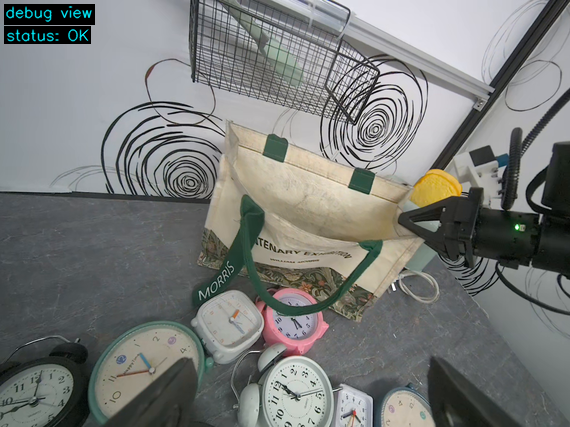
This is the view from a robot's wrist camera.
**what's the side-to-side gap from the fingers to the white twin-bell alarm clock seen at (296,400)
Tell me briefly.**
About 0.021 m to the left, I think.

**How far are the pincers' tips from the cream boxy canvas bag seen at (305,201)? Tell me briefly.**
Close to 0.331 m.

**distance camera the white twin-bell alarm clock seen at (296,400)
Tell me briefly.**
0.345 m.

